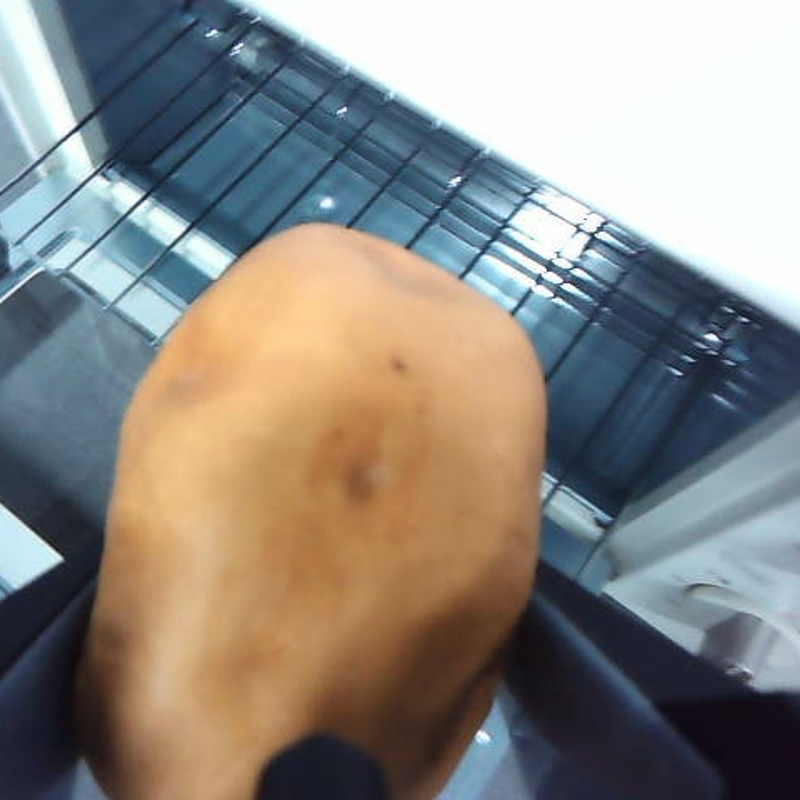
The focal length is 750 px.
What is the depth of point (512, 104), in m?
0.14
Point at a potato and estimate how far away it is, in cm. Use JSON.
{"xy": [319, 565], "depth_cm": 7.7}
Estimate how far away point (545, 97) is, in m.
0.13
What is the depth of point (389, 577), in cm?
7.9
